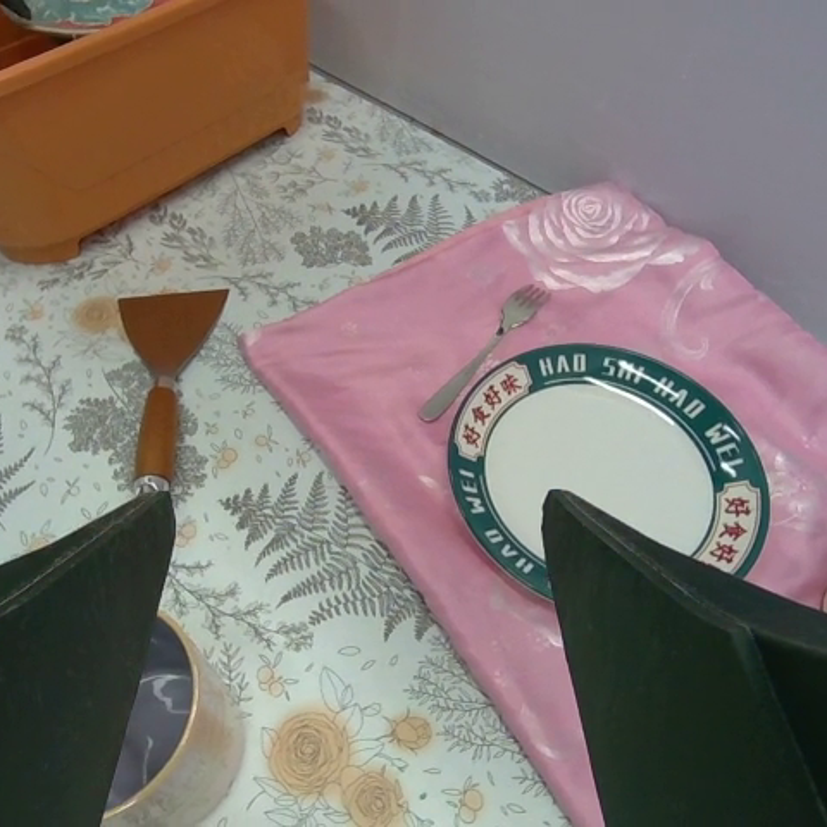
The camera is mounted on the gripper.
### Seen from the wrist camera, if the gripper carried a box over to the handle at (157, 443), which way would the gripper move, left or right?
left

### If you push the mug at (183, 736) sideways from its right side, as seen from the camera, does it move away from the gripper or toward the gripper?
away from the gripper

